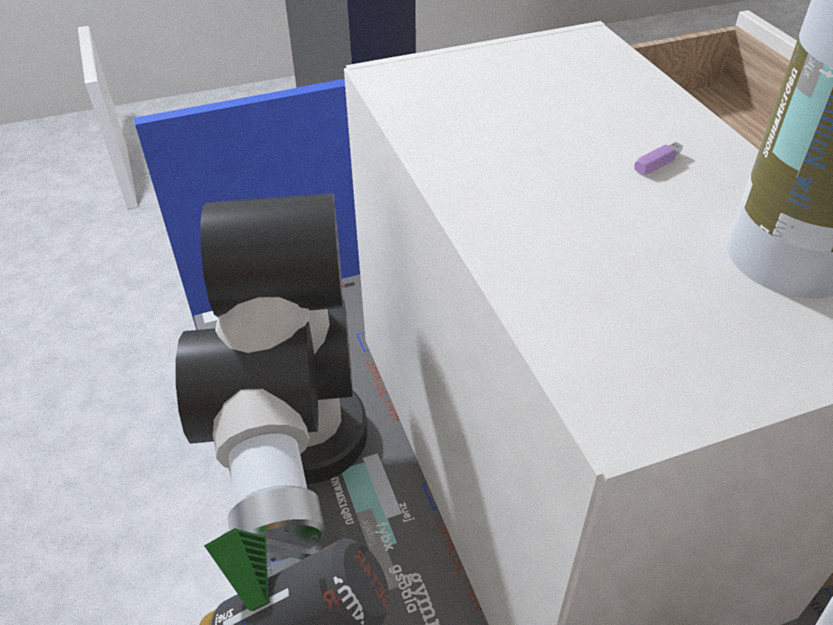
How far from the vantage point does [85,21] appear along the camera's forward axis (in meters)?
2.750

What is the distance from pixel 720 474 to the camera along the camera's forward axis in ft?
1.528

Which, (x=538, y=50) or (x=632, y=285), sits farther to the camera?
(x=538, y=50)

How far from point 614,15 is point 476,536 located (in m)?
3.240

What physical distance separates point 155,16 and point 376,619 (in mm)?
2766

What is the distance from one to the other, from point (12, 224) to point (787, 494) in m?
2.500

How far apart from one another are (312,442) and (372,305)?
0.175 meters

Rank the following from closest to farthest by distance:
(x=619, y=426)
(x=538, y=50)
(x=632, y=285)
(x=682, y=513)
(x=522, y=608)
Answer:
(x=619, y=426)
(x=682, y=513)
(x=632, y=285)
(x=522, y=608)
(x=538, y=50)

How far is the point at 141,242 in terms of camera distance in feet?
7.840

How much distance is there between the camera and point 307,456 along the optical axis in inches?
33.65

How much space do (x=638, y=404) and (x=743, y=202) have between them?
174mm

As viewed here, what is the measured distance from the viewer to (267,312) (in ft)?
2.178

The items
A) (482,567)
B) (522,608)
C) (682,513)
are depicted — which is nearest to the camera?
(682,513)

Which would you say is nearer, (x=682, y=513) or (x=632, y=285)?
(x=682, y=513)

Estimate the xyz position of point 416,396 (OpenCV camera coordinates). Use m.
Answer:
(0.000, 0.088, 0.813)

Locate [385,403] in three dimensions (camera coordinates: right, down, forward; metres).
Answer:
(-0.037, 0.111, 0.952)

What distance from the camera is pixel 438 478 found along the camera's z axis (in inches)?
31.82

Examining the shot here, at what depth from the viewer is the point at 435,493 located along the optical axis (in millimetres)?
839

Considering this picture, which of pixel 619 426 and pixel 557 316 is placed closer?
pixel 619 426

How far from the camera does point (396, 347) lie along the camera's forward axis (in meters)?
0.847

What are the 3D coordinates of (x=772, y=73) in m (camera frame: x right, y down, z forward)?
(0.382, -0.256, 0.832)

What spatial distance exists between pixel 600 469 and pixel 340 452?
1.565 feet

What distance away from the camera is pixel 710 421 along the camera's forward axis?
447 millimetres
